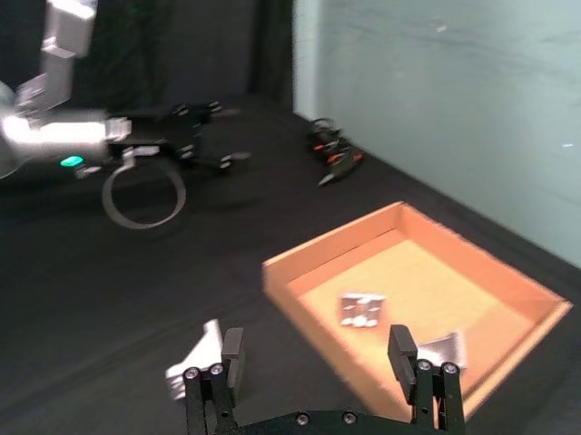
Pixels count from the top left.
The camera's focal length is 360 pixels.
farther object (the spot at pixel (49, 217) | the spot at pixel (392, 31)) = spot at pixel (392, 31)
depth to the spot at pixel (437, 133) (cm) = 83
deeper object, the spot at pixel (256, 396) vs the spot at pixel (232, 69) = spot at pixel (232, 69)
farthest of the spot at pixel (238, 269) and the spot at pixel (459, 123) = spot at pixel (459, 123)
